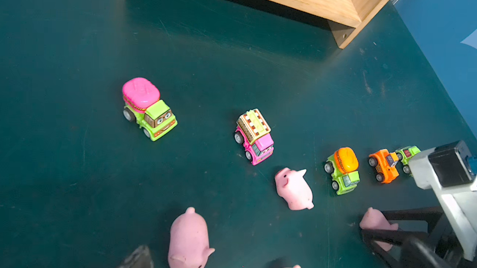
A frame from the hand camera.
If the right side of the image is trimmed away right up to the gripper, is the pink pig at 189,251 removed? No
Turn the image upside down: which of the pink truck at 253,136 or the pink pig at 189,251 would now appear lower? The pink truck
